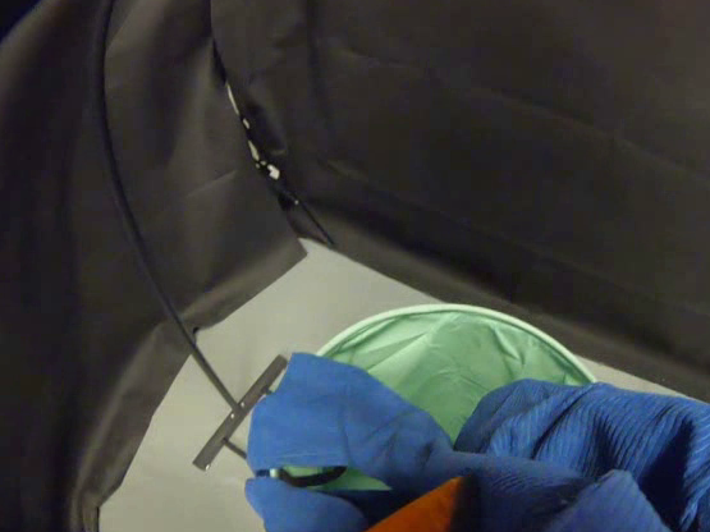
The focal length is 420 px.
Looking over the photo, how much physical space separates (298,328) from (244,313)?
133mm

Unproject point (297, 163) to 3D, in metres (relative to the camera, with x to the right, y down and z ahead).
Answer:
(-0.135, -0.244, 0.848)

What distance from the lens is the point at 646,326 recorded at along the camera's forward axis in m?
0.65

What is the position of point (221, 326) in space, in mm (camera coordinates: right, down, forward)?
(-297, 135, 853)

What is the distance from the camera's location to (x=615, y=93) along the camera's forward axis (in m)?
0.44

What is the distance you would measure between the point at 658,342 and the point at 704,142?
49.9 centimetres

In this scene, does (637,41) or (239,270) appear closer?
(637,41)

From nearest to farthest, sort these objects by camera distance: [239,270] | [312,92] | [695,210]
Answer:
[695,210]
[312,92]
[239,270]

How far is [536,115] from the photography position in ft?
1.74

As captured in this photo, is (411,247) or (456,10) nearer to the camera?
(456,10)

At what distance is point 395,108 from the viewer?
0.65m

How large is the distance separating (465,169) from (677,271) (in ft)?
1.40

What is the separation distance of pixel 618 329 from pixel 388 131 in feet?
2.09

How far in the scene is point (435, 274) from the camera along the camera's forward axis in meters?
0.85

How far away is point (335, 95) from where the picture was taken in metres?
0.69

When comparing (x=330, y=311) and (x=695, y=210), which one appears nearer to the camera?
(x=695, y=210)

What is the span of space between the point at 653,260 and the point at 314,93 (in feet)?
2.31

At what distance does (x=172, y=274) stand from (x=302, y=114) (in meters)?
0.41

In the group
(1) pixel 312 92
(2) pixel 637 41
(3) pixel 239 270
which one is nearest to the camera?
(2) pixel 637 41

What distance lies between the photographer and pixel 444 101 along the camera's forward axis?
59.7 centimetres

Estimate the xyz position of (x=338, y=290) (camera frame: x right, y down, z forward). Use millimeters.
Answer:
(-37, 60, 900)

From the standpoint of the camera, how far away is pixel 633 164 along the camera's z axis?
0.49 meters

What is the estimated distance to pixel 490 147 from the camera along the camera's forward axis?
60.6cm
